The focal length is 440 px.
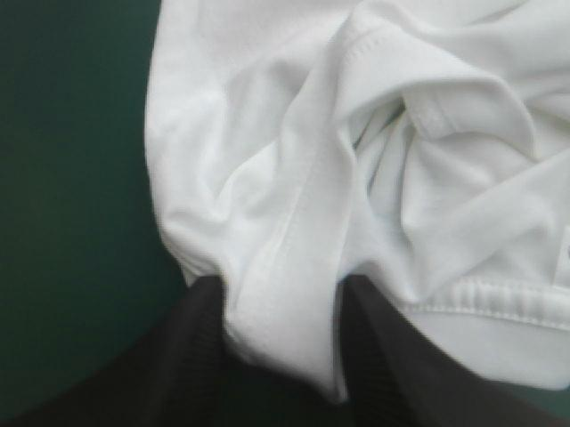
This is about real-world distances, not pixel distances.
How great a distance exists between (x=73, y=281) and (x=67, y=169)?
0.116 ft

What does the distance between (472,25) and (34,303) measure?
14.5 centimetres

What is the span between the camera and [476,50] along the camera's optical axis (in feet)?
0.380

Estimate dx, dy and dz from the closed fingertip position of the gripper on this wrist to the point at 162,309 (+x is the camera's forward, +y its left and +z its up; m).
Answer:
(0.009, 0.036, -0.003)

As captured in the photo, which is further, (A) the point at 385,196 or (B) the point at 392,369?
(A) the point at 385,196

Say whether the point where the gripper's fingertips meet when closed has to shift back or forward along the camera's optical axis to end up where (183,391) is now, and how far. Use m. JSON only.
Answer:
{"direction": "back", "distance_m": 0.043}

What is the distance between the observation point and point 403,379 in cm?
7.1

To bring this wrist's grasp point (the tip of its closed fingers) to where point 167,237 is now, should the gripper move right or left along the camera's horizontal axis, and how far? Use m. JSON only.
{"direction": "left", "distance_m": 0.032}

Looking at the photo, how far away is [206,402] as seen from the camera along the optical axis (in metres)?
0.099

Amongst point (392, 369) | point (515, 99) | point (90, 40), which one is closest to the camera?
point (392, 369)

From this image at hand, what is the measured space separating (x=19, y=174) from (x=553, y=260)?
157 mm

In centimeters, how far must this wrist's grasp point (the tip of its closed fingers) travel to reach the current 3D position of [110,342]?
5.2

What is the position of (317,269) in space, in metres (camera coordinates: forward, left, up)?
(0.109, -0.009, -0.019)

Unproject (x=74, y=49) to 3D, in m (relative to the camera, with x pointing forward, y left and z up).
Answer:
(0.152, 0.071, 0.049)

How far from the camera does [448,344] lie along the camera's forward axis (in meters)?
0.115

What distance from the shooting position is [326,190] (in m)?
0.113

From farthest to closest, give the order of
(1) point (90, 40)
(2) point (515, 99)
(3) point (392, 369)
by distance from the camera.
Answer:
(1) point (90, 40), (2) point (515, 99), (3) point (392, 369)

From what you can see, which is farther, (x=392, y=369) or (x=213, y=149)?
(x=213, y=149)

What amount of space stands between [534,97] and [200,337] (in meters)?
0.104

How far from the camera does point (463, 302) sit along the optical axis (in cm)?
11.4

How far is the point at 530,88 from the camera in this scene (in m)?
0.117

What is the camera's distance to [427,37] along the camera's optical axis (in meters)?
0.119

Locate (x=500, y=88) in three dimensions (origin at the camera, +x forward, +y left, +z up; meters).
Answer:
(0.112, -0.055, 0.026)

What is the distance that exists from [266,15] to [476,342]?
10.9cm

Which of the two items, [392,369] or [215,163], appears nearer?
[392,369]

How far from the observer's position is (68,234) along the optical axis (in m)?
0.135

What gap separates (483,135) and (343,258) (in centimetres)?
5.2
